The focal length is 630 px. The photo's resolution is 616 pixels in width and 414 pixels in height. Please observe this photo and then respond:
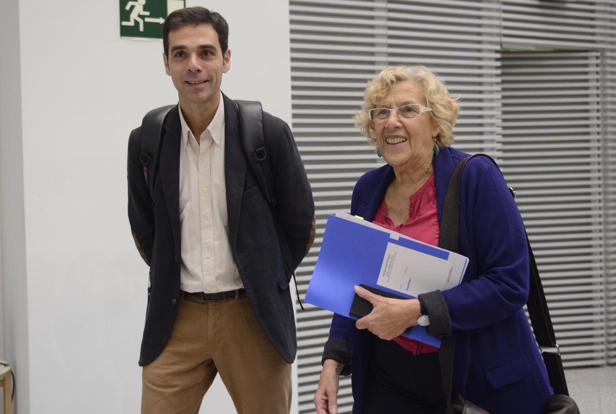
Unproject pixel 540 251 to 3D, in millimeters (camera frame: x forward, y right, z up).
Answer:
(6277, 2306, -445)

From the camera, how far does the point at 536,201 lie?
6.37 m

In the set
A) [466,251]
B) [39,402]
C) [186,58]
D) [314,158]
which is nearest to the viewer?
[466,251]

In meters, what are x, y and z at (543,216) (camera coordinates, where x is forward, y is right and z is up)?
(6.30, 2.35, -0.09)

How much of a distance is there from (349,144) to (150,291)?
305cm

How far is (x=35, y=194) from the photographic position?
3.52 metres

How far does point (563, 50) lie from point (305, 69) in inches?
121

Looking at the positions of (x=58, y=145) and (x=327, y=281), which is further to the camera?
(x=58, y=145)

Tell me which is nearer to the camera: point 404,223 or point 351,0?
point 404,223

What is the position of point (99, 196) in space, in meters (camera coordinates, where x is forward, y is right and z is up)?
(3.69, -1.21, 0.06)

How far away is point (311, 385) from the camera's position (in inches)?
192

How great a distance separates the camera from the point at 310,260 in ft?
16.3

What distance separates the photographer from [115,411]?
146 inches

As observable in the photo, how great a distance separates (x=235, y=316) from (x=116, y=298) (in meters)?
1.58

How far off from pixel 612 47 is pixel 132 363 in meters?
5.54

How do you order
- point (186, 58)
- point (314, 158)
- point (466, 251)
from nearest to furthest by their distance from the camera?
point (466, 251)
point (186, 58)
point (314, 158)

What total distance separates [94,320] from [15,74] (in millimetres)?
1483

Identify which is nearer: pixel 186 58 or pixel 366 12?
pixel 186 58

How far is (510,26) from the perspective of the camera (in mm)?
5969

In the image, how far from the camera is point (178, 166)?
95.3 inches

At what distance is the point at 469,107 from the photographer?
19.1 ft

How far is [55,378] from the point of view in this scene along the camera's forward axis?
3.59 meters

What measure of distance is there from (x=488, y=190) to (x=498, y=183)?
4cm
